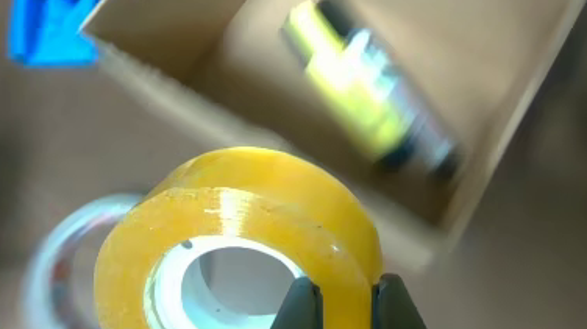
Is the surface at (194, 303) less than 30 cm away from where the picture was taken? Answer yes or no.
yes
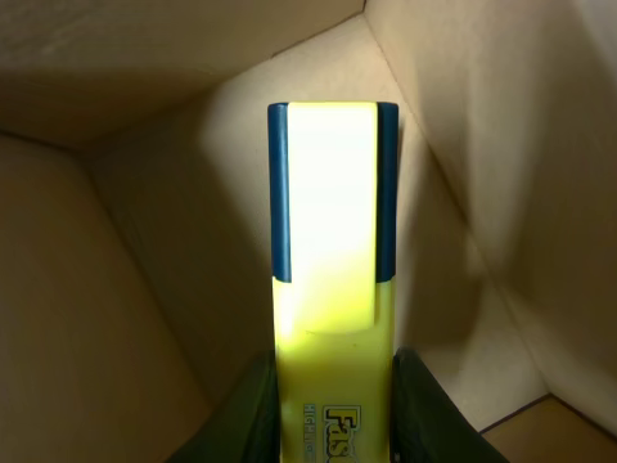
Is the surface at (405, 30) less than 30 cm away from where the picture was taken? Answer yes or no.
yes
